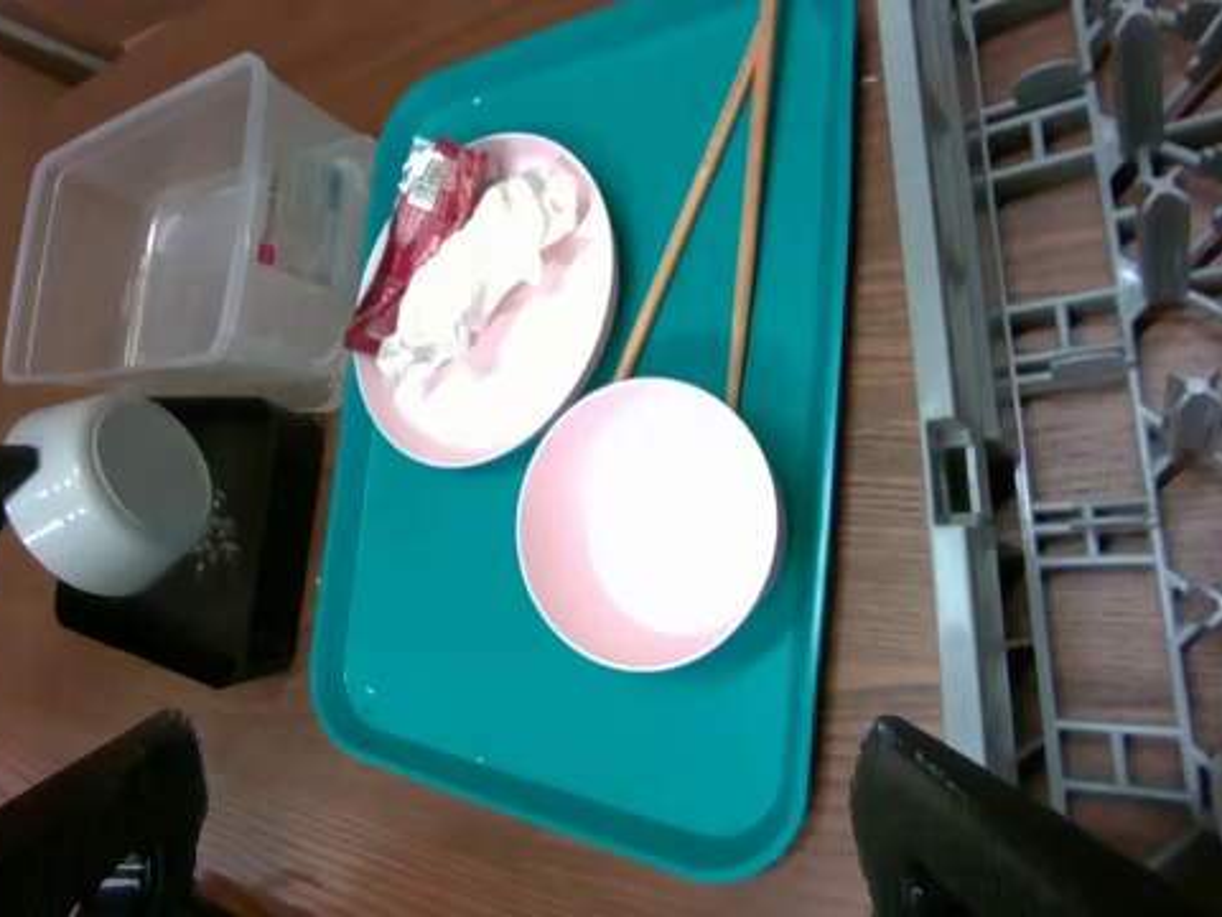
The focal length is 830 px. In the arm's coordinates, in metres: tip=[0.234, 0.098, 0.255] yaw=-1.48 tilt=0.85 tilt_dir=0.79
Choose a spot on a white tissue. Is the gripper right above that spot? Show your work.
White tissue: pixel (484, 255)
Going straight down, the gripper lands at: (950, 654)
Gap right in the image: about -0.207 m
Gap up in the image: about 0.203 m
Image right, in the arm's axes = (cos(yaw), sin(yaw)) = (cos(-1.48), sin(-1.48)) = (0.091, -0.996)
Image up, in the arm's axes = (-sin(yaw), cos(yaw)) = (0.996, 0.091)
Move = gap right * image right + gap up * image up = -0.207 * (0.091, -0.996) + 0.203 * (0.996, 0.091) = (0.183, 0.225) m
New position = tip + move = (0.234, 0.098) + (0.183, 0.225) = (0.417, 0.323) m
Length of the move = sqrt(0.183^2 + 0.225^2) = 0.290 m
Lined up (within 0.02 m)? 0.290 >= 0.02, so no
